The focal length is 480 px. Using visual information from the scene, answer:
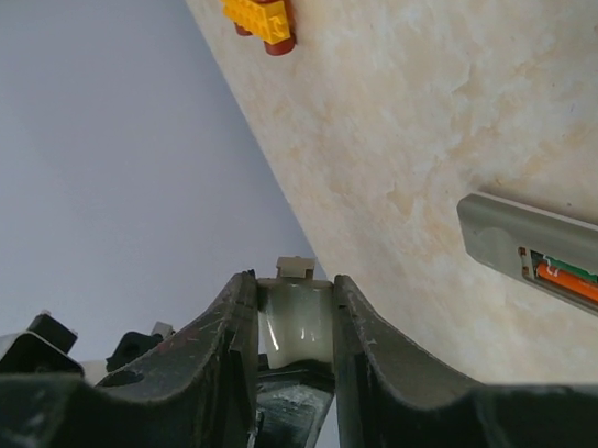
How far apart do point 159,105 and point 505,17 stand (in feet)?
1.92

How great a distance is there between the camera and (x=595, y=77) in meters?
0.19

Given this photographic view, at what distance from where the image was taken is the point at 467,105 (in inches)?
10.62

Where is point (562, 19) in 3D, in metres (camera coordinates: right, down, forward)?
(0.110, -0.086, 0.193)

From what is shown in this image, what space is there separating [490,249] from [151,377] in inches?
9.81

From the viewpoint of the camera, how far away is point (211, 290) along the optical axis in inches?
28.57

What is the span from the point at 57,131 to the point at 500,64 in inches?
24.56

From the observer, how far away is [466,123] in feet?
0.91

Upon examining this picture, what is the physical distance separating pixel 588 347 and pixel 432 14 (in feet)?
0.70

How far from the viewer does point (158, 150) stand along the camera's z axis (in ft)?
2.32

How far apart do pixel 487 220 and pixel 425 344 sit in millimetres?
265

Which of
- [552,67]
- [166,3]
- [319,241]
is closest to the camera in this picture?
[552,67]

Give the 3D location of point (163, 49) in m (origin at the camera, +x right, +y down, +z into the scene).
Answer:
(-0.204, -0.262, 0.713)

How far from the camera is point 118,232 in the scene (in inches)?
27.21

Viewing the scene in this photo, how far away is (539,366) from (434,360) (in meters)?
0.30

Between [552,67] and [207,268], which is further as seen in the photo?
[207,268]

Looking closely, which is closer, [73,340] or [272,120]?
[73,340]

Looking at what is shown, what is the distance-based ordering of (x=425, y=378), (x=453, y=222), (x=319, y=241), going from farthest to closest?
(x=319, y=241), (x=453, y=222), (x=425, y=378)

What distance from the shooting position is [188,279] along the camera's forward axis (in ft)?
2.35

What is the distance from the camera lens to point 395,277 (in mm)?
490

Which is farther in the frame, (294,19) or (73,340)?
(294,19)

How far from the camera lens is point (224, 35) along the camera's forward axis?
23.43 inches

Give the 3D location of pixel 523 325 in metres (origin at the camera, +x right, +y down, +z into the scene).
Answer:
(0.156, 0.071, 0.326)
